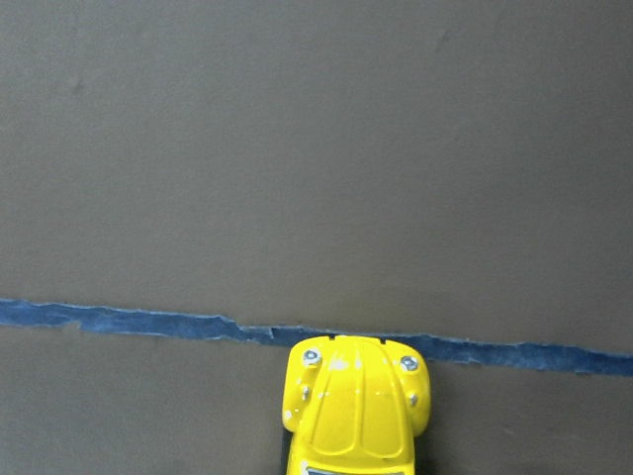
Prompt: Work out how far pixel (483,157) is from the camera's viewpoint. [meters] Leave out the unit.
Response: 0.161

Prompt: Depth estimate for pixel (389,93), please. [meters] Leave out the unit.
Response: 0.160

Prompt: Work out how far pixel (122,58) is from the camera's viewpoint. [meters] Leave out the unit.
Response: 0.158

Prompt: Checking: how far is pixel (118,366) from my camera right now? [meters] Leave out the unit.
Response: 0.165

Prompt: Pixel (29,309) is how far from the camera? [meters] Leave out the unit.
Response: 0.163

Prompt: What's the range from the camera to pixel (145,224)? [meters] Leave out the unit.
Response: 0.162

Prompt: Tell me how far it is between pixel (483,157) and pixel (389,93). [meters] Leave out the unit.
Response: 0.040

